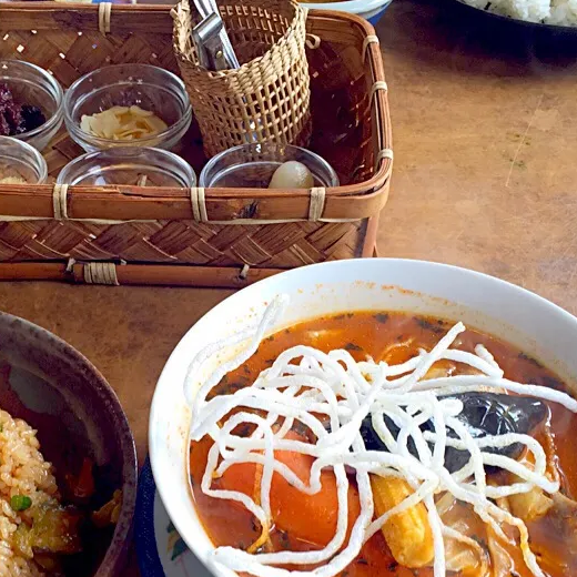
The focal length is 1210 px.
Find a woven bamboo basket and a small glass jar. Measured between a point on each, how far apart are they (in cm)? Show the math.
Woven bamboo basket: pixel (133, 211), depth ≈ 62.3 cm
Small glass jar: pixel (262, 166), depth ≈ 69.8 cm
Offset in the image plane ≈ 8.4 cm
Depth offset = 69.8 − 62.3 = 7.5 cm
Total distance = √(offset in the image plane² + depth offset²) = √(8.4² + 7.5²) = 11.3 cm
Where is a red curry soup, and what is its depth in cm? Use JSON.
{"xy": [403, 482], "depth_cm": 48.9}
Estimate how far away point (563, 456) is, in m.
0.514
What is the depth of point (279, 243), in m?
0.637
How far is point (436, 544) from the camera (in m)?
0.475
